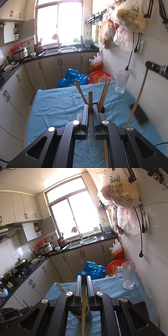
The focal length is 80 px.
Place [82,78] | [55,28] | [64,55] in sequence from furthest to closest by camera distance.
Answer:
[55,28] → [64,55] → [82,78]

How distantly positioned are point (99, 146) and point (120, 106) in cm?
27.6

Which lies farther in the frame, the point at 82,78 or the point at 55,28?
the point at 55,28

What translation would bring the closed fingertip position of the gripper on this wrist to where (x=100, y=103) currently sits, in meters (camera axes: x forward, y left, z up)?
(0.205, -0.059, -0.048)

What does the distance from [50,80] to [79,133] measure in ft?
5.193

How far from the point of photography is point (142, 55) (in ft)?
1.560

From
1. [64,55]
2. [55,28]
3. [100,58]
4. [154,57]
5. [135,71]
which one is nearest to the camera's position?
[154,57]

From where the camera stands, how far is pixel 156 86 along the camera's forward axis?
0.389 meters

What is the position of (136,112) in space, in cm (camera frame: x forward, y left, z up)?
(38.0, -31.3, -17.0)

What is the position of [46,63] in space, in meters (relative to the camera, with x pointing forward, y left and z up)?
(1.299, 0.674, 0.365)

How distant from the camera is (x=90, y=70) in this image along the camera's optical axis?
156.4cm

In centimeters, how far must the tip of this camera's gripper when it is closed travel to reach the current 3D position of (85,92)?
42.5

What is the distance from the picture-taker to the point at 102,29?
92.4 centimetres

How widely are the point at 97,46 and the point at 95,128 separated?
4.966 feet

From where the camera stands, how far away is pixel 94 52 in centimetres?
136.1

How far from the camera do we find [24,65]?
3.764 ft

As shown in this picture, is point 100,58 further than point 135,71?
Yes

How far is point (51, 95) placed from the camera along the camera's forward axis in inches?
20.67

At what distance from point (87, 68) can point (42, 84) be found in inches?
39.68

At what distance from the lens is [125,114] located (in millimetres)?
390

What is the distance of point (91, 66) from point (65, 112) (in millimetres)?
985

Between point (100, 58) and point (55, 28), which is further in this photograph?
point (55, 28)

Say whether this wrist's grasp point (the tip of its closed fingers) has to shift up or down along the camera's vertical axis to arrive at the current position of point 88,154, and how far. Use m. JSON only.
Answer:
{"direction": "down", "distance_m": 0.249}

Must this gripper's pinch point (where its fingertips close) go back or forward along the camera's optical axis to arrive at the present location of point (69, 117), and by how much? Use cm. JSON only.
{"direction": "forward", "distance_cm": 26.1}

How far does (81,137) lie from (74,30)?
6.634 feet

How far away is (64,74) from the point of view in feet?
4.923

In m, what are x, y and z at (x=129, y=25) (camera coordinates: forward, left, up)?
(0.370, -0.300, 0.413)
